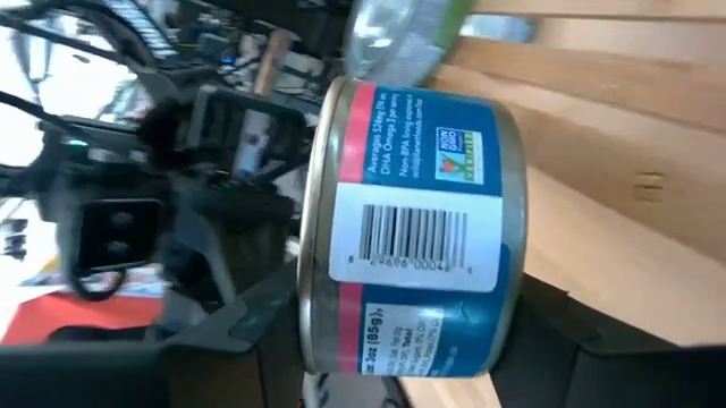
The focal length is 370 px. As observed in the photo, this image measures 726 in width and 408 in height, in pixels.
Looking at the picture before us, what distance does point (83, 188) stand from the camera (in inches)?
7.87

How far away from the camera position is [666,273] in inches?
9.36

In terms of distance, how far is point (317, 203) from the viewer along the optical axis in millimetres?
75

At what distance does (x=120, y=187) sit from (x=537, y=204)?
32.3cm

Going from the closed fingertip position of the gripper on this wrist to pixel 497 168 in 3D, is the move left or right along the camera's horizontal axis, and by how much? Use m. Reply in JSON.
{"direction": "right", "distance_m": 0.019}

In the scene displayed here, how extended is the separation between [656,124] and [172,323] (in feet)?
1.142

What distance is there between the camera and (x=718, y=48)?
0.236 m

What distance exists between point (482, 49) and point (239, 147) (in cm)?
35.4

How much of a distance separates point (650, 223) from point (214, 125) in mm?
289

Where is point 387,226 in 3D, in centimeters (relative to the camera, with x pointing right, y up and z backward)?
(0.6, -0.4, -7.3)

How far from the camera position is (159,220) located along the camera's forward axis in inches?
8.34

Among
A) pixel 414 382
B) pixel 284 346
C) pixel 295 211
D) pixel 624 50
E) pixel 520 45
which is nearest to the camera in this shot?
pixel 284 346

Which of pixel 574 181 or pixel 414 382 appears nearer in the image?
pixel 574 181

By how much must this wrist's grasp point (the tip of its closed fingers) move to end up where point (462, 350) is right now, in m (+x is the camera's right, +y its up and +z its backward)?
(0.012, -0.014, 0.029)

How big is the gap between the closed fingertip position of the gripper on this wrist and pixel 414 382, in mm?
390

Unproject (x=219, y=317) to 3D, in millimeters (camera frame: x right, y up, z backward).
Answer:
(-24, -20, -64)

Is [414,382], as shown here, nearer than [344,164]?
No

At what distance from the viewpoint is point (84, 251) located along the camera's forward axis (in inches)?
7.83

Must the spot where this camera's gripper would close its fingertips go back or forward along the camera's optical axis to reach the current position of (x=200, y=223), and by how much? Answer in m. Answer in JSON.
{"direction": "forward", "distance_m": 0.084}

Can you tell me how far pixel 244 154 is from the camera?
20.5 cm

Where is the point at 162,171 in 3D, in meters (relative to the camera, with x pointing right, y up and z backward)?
(-0.115, 0.019, -0.215)

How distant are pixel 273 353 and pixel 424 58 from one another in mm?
261

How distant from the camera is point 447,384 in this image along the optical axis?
0.390m

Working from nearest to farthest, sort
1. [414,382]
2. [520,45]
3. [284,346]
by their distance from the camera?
1. [284,346]
2. [520,45]
3. [414,382]

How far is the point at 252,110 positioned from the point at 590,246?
0.266 m

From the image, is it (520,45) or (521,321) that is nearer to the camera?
(521,321)

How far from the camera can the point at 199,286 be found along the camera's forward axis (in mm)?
215
